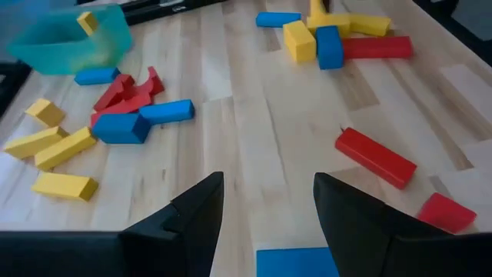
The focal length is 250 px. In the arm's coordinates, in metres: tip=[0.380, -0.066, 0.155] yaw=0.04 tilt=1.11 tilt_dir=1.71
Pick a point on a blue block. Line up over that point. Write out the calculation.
Blue block: at (296, 262)
Going straight down, the gripper lands at: (294, 268)
Gap right in the picture ≈ 0.002 m
Gap up in the picture ≈ 0.004 m
Picture right, in the arm's axes = (cos(yaw), sin(yaw)) = (cos(0.04), sin(0.04)) = (0.999, 0.040)
Picture up, in the arm's axes = (-sin(yaw), cos(yaw)) = (-0.040, 0.999)
Move = gap right × picture right + gap up × picture up = 0.002 × (0.999, 0.040) + 0.004 × (-0.040, 0.999) = (0.002, 0.004) m
New position = tip + move = (0.380, -0.066) + (0.002, 0.004) = (0.382, -0.062) m
Length of the move = √(0.002² + 0.004²) = 0.004 m
Lined up already (within 0.02 m)? 0.004 < 0.02, so yes
